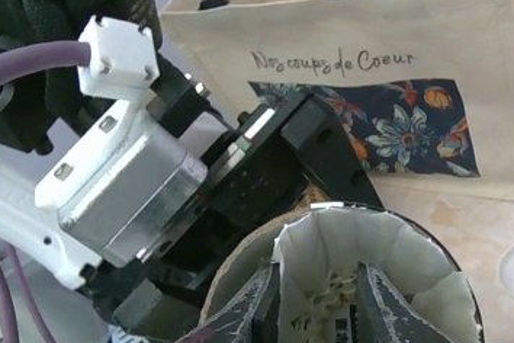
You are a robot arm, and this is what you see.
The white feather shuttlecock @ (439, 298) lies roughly 1.2 inches from the fingertips.
